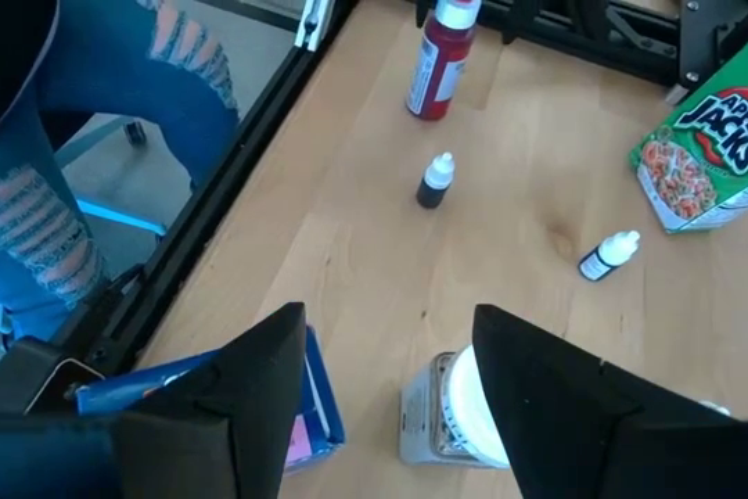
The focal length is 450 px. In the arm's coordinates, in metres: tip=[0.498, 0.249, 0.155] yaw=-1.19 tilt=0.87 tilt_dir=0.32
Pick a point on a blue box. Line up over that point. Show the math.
Blue box: at (315, 401)
Spot straight below the gripper: (350, 423)
Gap right in the image ≈ -0.019 m
Gap up in the image ≈ -0.011 m, ignoring height (the point only appears above the landing spot because of the viewpoint)
Image right, in the arm's axes = (cos(yaw), sin(yaw)) = (cos(-1.19), sin(-1.19)) = (0.372, -0.928)
Image up, in the arm's axes = (-sin(yaw), cos(yaw)) = (0.928, 0.372)
Move = gap right × image right + gap up × image up = -0.019 × (0.372, -0.928) + (-0.011) × (0.928, 0.372) = (-0.017, 0.014) m
Goal = tip + move = (0.498, 0.249) + (-0.017, 0.014) = (0.481, 0.263) m
Distance to move = √((-0.017)² + 0.014²) = 0.022 m
Already lined up (within 0.02 m)? 0.022 ≥ 0.02, so no
